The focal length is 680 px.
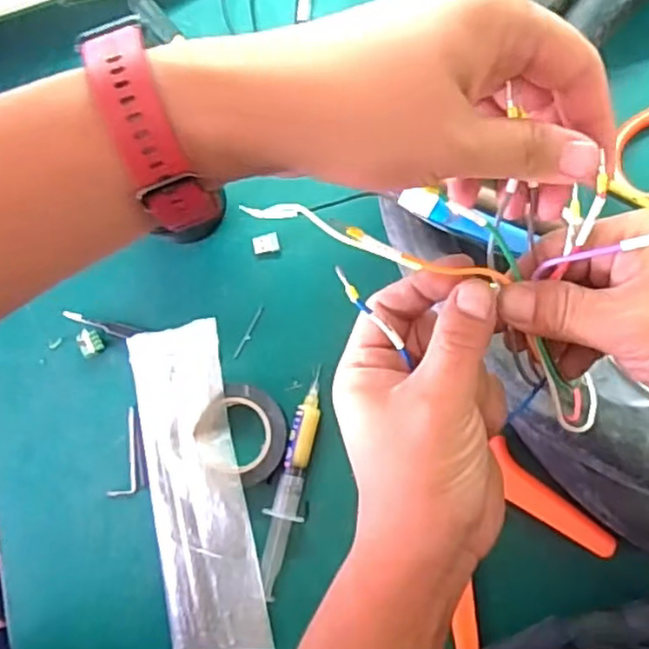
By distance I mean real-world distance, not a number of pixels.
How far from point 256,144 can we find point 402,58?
5.7 cm

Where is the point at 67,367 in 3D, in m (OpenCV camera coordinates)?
(-0.193, 0.032, 0.516)

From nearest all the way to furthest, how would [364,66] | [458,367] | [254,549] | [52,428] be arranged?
[364,66] → [458,367] → [254,549] → [52,428]

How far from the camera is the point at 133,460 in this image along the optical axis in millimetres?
496

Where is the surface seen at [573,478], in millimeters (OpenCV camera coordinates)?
(157, 97, 423)

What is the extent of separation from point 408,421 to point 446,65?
5.19 inches

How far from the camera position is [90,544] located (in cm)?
49.1

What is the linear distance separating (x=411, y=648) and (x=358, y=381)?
0.363ft

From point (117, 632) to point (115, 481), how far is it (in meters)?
0.105

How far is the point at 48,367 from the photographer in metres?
0.518

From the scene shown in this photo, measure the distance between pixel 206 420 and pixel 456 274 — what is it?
249 mm

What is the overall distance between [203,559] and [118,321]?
18.5cm

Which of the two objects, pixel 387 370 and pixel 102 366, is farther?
pixel 102 366

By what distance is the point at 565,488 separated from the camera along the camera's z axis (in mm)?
431

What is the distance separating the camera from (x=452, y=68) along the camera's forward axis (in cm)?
23.1

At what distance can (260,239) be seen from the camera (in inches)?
20.11

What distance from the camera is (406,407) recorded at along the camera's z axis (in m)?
0.272

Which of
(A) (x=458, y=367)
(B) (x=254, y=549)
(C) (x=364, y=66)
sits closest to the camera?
(C) (x=364, y=66)

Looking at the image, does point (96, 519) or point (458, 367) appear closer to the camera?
point (458, 367)

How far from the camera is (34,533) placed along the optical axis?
496 millimetres

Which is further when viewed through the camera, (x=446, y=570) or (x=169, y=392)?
(x=169, y=392)

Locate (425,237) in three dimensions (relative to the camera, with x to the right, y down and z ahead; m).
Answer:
(0.062, -0.053, 0.417)

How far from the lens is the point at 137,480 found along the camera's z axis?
493 mm
